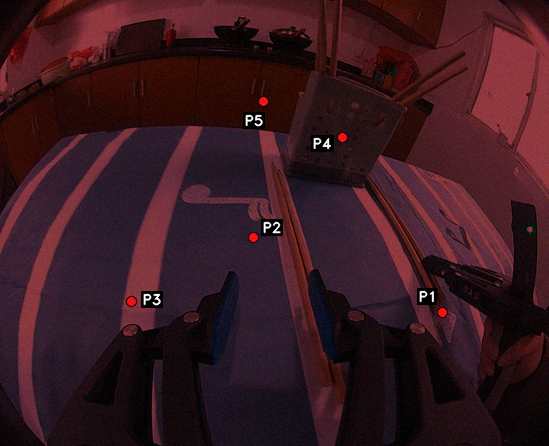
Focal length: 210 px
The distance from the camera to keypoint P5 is 118.9 cm.
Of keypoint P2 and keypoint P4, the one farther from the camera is keypoint P4.
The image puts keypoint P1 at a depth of 17.0 cm.
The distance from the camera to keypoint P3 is 12.6 cm.
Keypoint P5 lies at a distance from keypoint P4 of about 116.9 cm.
